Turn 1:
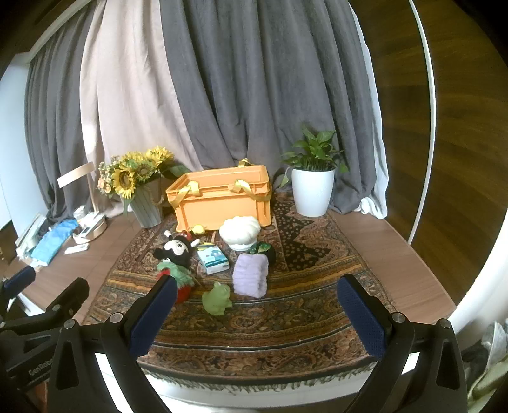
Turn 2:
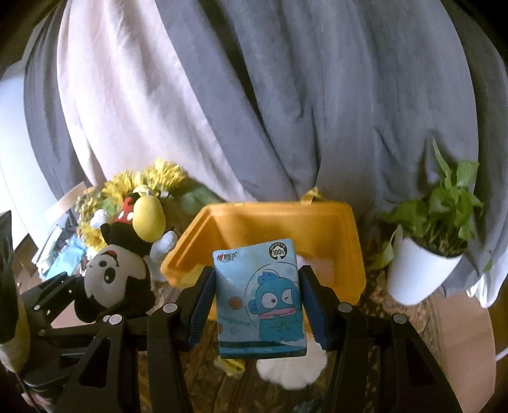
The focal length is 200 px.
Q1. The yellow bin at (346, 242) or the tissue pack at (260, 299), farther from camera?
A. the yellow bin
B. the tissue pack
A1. A.

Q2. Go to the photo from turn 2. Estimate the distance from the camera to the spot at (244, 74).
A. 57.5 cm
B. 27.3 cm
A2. B.

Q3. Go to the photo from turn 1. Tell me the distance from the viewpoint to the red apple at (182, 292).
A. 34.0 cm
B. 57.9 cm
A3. A.

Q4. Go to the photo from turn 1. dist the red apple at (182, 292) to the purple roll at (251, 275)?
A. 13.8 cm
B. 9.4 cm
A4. A.

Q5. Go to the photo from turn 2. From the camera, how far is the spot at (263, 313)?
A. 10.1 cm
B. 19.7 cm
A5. A.

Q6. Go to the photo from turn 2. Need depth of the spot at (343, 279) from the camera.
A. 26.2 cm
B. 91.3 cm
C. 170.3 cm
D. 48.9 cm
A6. A.

